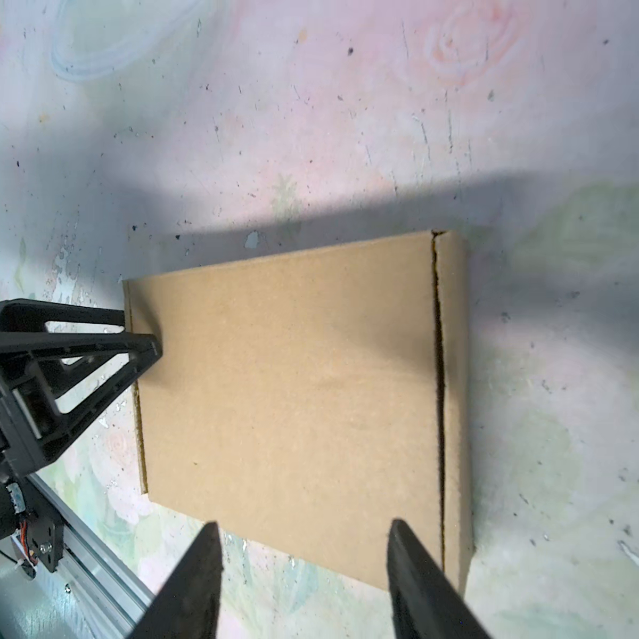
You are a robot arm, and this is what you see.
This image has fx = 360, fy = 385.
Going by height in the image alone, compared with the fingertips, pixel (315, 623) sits lower.
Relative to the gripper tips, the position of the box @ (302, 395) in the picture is higher.
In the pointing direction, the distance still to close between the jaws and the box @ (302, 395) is 71 millimeters.
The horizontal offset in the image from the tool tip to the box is 3 millimeters right.
